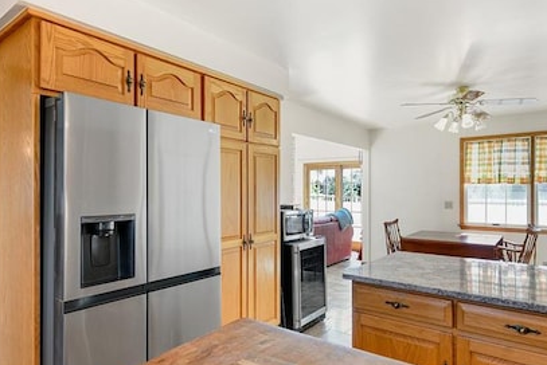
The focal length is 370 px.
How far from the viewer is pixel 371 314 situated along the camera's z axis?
6.22 feet

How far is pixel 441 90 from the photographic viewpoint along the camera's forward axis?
12.8 feet

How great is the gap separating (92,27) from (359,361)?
197 centimetres

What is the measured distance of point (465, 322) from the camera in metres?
1.62

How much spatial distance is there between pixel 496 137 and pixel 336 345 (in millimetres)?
5338

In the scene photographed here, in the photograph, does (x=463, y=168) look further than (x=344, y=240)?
No

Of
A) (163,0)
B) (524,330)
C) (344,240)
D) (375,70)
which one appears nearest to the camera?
(524,330)

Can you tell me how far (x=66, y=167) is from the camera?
5.39 feet

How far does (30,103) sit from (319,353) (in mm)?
1677

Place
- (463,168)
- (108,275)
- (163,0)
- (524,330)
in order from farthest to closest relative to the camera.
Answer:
(463,168) > (163,0) > (108,275) > (524,330)

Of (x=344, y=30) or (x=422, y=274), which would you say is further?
(x=344, y=30)

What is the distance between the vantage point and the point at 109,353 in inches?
68.2

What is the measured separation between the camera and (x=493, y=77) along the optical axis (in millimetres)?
3461

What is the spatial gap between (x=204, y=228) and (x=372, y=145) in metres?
4.92

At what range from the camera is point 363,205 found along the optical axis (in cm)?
653

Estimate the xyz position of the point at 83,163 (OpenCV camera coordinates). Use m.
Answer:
(-0.84, -0.08, 1.69)

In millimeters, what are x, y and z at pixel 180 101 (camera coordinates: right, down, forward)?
(-586, -515, 2415)

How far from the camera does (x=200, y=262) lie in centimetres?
219

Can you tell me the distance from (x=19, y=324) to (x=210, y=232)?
1016mm

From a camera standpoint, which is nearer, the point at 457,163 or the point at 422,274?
the point at 422,274

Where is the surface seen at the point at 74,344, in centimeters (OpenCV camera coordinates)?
(-86, 70, 163)

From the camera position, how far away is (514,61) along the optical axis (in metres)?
3.03

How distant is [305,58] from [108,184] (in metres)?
1.91
